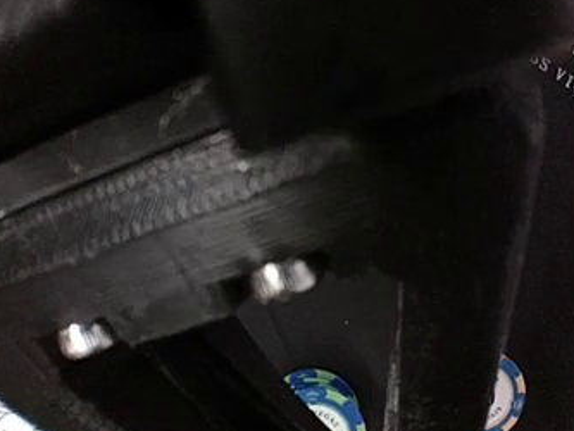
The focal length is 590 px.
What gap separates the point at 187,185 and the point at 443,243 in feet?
0.07

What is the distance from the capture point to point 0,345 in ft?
0.18

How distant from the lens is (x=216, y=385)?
0.09m

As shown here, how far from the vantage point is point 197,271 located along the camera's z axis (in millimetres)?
51

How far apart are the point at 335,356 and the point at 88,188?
0.686ft

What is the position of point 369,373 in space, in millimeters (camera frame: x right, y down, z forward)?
(34, 67, 243)

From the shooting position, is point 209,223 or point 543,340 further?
point 543,340

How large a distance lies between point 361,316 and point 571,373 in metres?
0.10

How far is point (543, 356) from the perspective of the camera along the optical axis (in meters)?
0.25

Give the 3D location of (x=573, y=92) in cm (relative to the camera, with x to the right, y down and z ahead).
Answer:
(14.2, -6.1, 26.4)

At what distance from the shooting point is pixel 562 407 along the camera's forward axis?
0.24 m

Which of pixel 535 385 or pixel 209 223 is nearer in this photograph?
pixel 209 223

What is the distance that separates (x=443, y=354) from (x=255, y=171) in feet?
0.09

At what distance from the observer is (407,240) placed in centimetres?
4.7

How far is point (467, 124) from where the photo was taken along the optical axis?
0.04m

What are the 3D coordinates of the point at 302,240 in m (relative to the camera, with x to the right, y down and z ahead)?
(0.001, 0.002, 0.048)

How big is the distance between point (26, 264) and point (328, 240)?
0.03 metres

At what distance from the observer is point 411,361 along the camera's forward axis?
2.16 inches

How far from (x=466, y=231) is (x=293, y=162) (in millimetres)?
15

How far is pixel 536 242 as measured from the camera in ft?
0.83
